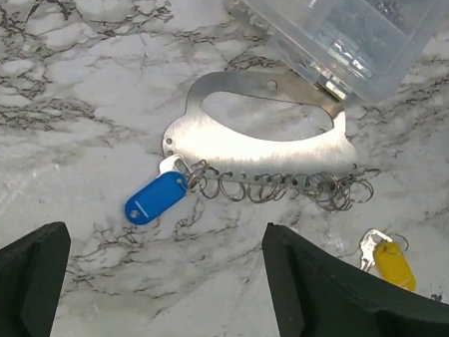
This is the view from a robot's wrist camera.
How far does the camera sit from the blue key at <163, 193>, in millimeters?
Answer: 272 millimeters
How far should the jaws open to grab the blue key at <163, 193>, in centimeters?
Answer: 2.1 centimeters
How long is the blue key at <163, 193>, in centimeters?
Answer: 4.9 centimeters
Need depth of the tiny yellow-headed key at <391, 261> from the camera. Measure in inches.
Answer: 11.7 inches
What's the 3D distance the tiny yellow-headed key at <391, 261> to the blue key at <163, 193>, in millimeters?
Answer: 183 millimeters
